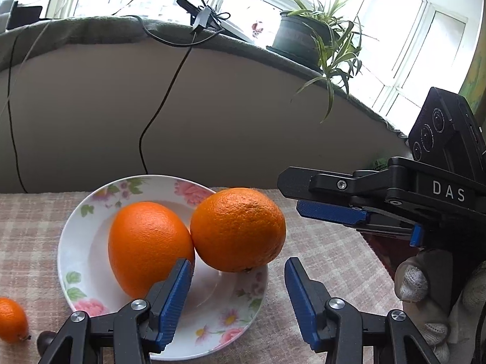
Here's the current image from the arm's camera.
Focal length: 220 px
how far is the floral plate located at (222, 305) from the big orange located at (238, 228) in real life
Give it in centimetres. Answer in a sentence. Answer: From the big orange located at (238, 228) to the floral plate located at (222, 305) it is 7 cm.
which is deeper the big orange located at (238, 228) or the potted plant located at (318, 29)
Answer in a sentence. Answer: Checking the big orange located at (238, 228) against the potted plant located at (318, 29), the farther from the camera turns out to be the potted plant.
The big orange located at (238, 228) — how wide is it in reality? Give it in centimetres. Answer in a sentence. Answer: The real-world width of the big orange located at (238, 228) is close to 7 cm.
